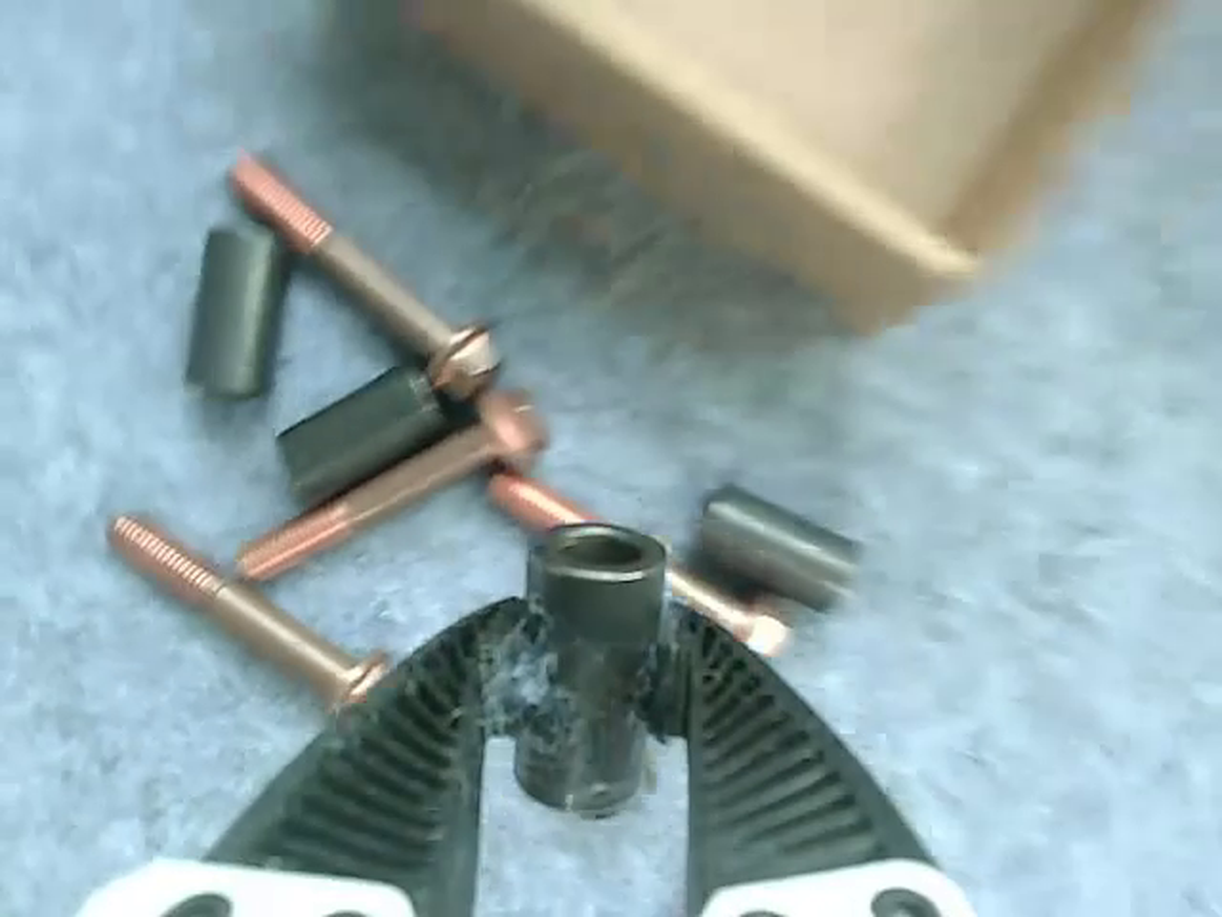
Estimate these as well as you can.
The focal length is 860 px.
What's the camera depth reading for the dark metal sleeve at x=243, y=276?
1) 10 cm
2) 18 cm
2
How far does the camera sit from the bolt at x=510, y=434?
1) 9 cm
2) 18 cm
2
Report the longest visible dimension of the dark metal sleeve at x=243, y=276.
1) 2 cm
2) 4 cm
2
For this image, determine the depth of the cardboard box at x=863, y=144.
1) 42 cm
2) 19 cm
2
